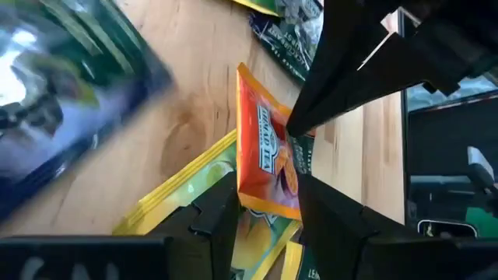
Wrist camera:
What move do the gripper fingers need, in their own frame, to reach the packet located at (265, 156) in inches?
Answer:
0.1 in to the left, 0.4 in up, 0.2 in forward
